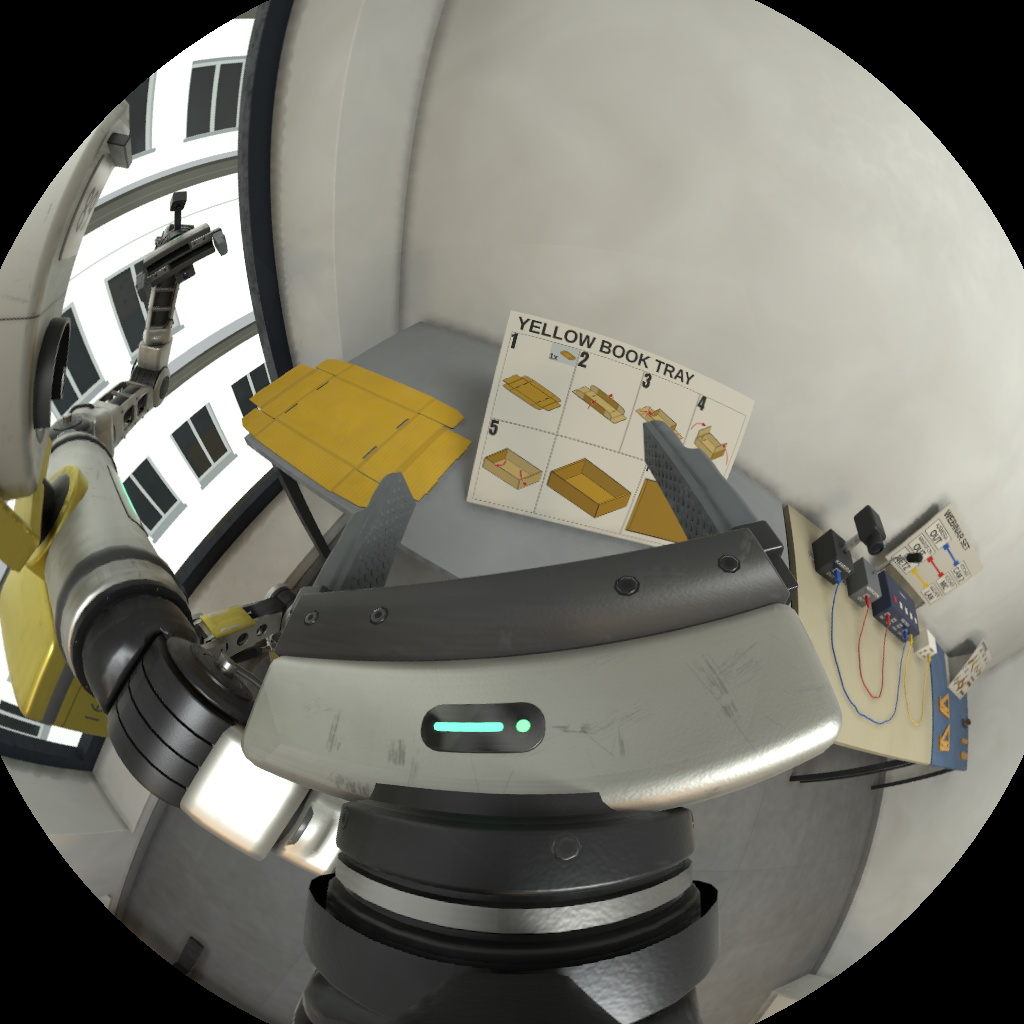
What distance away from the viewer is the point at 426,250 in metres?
0.72

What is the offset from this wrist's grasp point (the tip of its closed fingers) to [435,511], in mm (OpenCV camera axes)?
(-124, 21, 375)

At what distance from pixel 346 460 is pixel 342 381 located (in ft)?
0.84

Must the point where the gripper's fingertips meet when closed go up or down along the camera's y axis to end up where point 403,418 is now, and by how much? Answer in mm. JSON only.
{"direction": "up", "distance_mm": 162}

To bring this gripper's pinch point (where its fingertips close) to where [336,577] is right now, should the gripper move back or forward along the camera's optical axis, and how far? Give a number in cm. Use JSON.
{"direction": "back", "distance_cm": 5.1}

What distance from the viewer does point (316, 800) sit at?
0.12m

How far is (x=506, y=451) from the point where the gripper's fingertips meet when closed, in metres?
0.36

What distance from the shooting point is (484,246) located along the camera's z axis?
66.9 centimetres

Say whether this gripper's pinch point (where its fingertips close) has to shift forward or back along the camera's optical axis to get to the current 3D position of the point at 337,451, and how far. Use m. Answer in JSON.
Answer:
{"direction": "forward", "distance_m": 0.402}

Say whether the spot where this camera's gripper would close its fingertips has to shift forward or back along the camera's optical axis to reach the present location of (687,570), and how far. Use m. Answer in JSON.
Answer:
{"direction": "back", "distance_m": 0.094}

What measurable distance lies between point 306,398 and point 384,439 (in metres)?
0.24

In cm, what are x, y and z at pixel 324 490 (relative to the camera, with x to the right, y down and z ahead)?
(-31.0, -3.6, 50.6)

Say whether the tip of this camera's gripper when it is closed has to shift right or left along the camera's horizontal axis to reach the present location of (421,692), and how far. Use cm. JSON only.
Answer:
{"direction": "left", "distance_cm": 1.9}

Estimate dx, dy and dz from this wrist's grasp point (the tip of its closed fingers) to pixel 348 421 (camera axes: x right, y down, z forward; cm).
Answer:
(-32.4, -15.5, 44.8)

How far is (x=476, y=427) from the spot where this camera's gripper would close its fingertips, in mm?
529

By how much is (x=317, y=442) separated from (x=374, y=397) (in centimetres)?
16.4

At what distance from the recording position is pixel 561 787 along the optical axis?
0.110ft

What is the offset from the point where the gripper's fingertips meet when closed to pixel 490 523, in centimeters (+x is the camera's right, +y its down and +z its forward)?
(-3.8, 3.9, 38.2)

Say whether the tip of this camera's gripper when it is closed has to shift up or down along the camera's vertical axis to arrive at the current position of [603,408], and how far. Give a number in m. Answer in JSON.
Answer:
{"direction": "up", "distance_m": 0.131}

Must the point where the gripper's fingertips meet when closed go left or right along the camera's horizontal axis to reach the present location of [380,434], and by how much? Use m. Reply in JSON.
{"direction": "left", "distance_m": 0.249}
